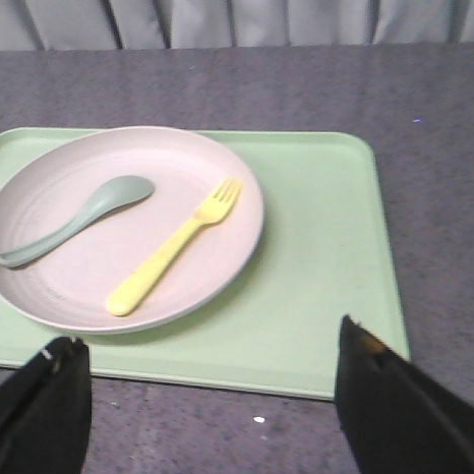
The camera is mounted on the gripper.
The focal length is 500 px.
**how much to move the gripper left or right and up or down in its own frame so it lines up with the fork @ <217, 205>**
1.0 centimeters to the right / 5.7 centimeters down

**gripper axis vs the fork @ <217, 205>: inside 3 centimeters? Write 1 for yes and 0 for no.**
0

